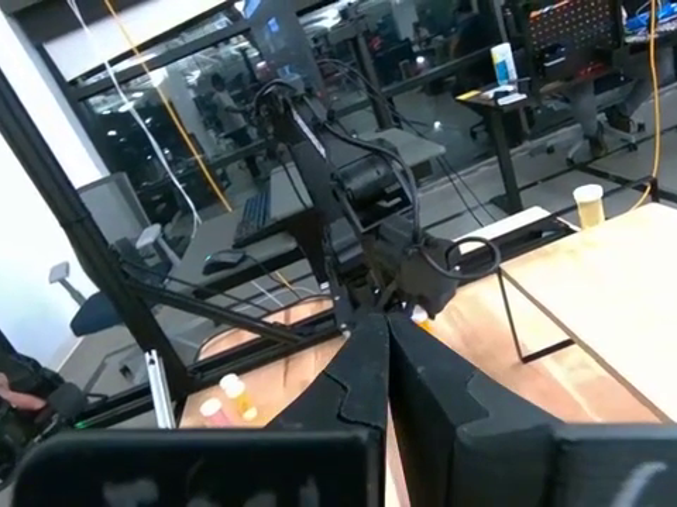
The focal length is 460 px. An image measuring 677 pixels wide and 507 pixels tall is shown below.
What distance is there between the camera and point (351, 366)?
7.6 centimetres

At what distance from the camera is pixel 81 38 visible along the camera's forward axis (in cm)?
327.3

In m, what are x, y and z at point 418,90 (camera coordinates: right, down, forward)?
(0.639, -1.306, 3.655)

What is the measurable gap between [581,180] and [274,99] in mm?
2829

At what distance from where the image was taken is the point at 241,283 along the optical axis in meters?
1.143

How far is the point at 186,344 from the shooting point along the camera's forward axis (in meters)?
0.933

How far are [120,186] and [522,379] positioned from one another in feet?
9.116

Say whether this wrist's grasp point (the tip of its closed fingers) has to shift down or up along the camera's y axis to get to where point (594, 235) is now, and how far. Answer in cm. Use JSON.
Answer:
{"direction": "up", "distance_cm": 3.8}

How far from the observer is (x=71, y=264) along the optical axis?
105.75 inches

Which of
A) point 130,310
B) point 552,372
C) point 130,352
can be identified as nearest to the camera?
point 552,372

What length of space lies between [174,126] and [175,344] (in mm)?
3121

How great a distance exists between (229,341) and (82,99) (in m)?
3.286

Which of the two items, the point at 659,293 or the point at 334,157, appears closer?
the point at 659,293

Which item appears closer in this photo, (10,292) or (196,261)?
(196,261)

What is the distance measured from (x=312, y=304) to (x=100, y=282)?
1.286 feet

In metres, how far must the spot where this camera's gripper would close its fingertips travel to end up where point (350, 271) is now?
0.657

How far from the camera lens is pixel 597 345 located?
36.5 cm

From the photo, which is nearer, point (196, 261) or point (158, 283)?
point (158, 283)

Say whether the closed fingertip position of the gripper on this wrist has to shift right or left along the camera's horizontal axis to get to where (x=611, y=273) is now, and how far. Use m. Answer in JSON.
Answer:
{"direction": "right", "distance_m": 0.253}

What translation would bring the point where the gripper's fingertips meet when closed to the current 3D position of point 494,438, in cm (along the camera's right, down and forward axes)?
(0.5, 0.2, -5.8)

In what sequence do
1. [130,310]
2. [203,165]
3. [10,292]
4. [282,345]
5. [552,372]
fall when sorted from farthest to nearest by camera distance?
[203,165] > [10,292] > [282,345] > [130,310] > [552,372]

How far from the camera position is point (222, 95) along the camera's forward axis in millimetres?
3569

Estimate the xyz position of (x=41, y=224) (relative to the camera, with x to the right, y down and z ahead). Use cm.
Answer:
(-195.3, -19.0, 302.9)

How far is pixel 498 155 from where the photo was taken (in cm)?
265.6

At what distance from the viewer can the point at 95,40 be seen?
10.797 feet

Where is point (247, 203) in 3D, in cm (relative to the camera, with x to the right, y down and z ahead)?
(-30.6, -16.9, 155.0)

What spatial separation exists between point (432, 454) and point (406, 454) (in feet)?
0.053
